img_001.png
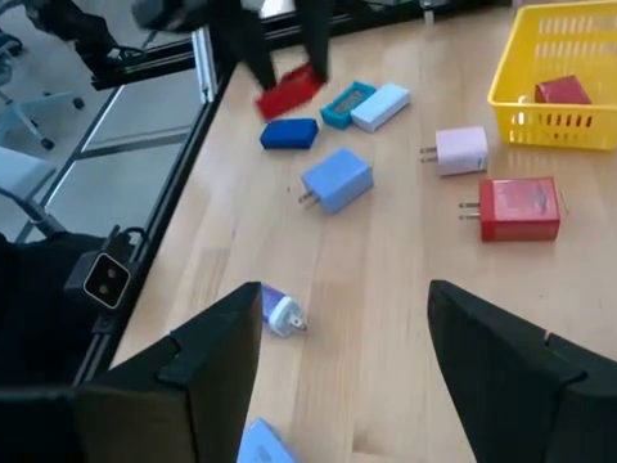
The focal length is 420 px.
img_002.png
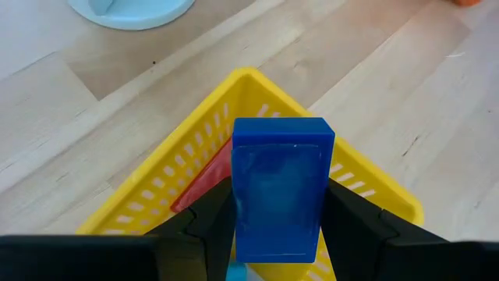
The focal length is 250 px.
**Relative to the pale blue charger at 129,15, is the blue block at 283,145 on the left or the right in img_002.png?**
Right

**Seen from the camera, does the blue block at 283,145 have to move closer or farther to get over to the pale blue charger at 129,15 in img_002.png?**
Farther

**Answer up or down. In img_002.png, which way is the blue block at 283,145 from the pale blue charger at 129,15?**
Down

